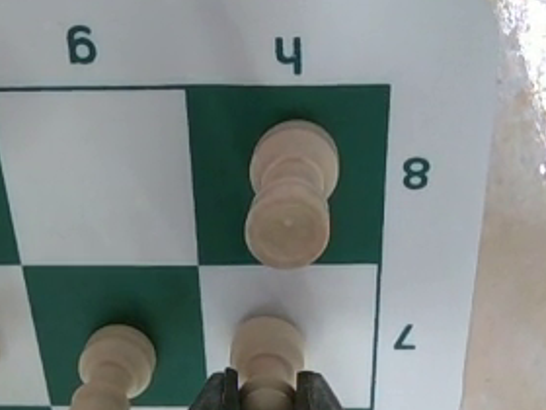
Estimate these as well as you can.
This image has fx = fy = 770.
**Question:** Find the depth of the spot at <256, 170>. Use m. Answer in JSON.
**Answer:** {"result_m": 0.142}

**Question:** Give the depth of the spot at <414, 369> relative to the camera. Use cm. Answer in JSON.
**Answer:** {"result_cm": 16.5}

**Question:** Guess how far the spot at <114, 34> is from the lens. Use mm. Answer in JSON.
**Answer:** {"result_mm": 140}

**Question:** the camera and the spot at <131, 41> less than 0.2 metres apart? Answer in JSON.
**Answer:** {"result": true}

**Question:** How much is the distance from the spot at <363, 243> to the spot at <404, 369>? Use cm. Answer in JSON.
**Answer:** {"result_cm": 3.3}

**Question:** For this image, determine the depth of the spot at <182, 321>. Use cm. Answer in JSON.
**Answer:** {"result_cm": 16.3}

